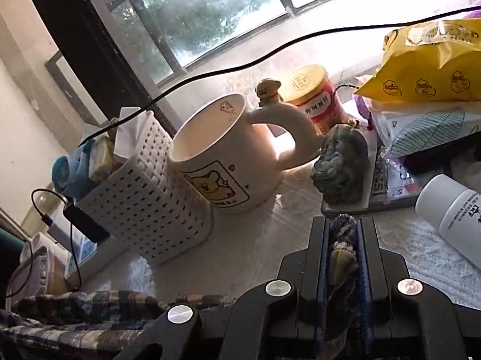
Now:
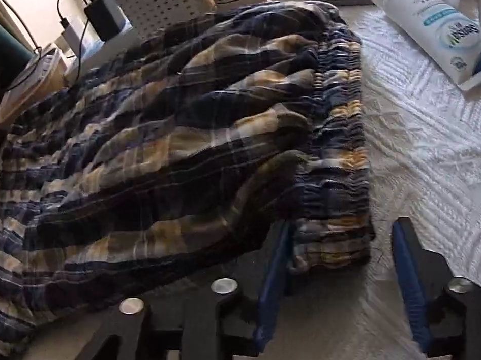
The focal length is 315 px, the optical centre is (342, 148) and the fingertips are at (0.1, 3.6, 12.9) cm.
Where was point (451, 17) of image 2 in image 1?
out of view
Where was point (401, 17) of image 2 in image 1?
[470, 251]
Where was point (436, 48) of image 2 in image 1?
out of view
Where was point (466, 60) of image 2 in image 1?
out of view
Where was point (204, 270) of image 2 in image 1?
out of view
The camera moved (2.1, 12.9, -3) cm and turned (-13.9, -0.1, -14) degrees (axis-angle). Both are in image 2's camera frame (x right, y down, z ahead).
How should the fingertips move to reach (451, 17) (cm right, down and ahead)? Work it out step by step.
Same point in image 1: out of view, so can't triangulate
Depth by eye ≈ 18.9 cm
Right of the camera ≈ 7.3 cm
Down from the camera ≈ -8.8 cm
From the fingertips = (right, down, depth) - fingertips = (7.3, -8.8, 18.9) - (0.1, 3.6, 12.9) = (7.2, -12.4, 6.0) cm
Would closing now pinch that exact spot? no
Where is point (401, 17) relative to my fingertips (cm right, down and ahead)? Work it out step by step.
Same point in image 1: (470, 251)
Lens distortion: too large to triangulate
Depth by eye ≈ 20.6 cm
Right of the camera ≈ 4.2 cm
Down from the camera ≈ -9.3 cm
From the fingertips = (right, down, depth) - fingertips = (4.2, -9.3, 20.6) - (0.1, 3.6, 12.9) = (4.1, -12.9, 7.7) cm
Would closing now pinch that exact spot? no
